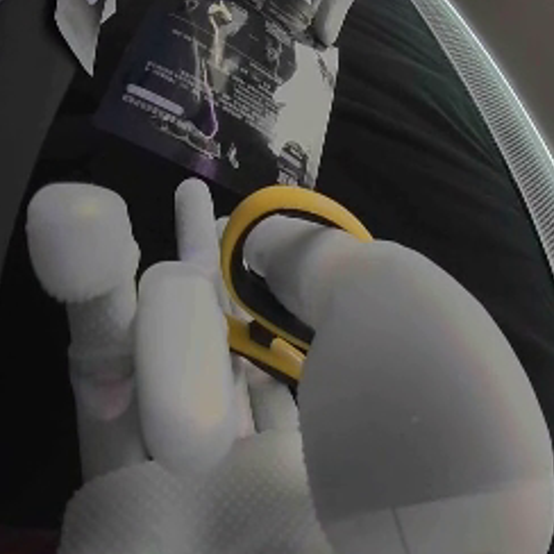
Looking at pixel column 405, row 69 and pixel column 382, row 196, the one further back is pixel column 405, row 69.
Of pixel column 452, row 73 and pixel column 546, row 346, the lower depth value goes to pixel column 546, row 346.
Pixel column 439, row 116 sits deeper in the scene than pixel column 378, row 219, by 37.3 centimetres.
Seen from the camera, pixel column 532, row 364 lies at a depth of 81.4 centimetres.
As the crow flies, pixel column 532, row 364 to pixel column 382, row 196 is 72.8 centimetres.
